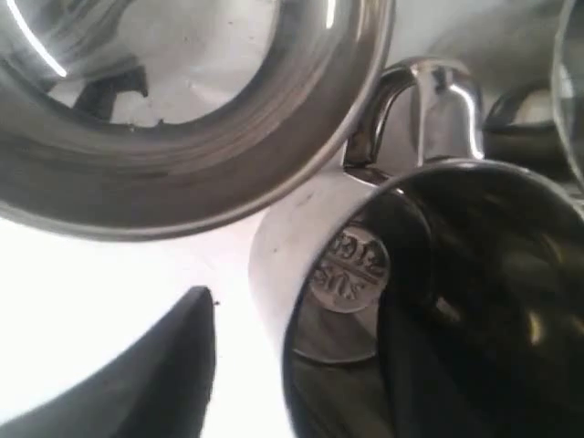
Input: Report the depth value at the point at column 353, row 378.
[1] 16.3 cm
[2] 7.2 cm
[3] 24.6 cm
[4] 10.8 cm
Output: [1] 16.3 cm
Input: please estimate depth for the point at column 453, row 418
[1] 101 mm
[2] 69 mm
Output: [2] 69 mm
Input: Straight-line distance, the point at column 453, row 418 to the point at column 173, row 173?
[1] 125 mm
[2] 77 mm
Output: [2] 77 mm
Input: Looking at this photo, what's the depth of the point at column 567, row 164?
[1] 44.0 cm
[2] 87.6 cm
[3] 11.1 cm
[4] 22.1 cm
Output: [3] 11.1 cm
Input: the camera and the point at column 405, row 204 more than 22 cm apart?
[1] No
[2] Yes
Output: [1] No
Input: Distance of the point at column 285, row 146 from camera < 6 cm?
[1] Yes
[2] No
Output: [2] No
